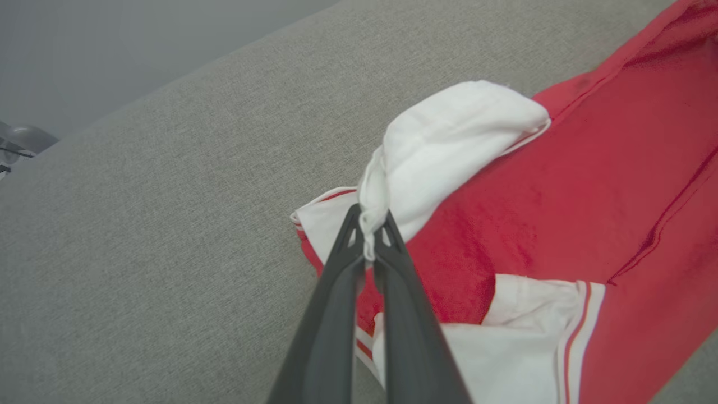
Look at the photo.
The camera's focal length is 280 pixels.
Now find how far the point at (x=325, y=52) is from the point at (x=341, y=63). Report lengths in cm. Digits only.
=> 2.5
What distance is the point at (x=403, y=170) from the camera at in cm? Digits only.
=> 11.7
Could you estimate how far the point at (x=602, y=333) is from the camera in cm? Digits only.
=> 15.6
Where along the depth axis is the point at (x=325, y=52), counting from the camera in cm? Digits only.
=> 26.0
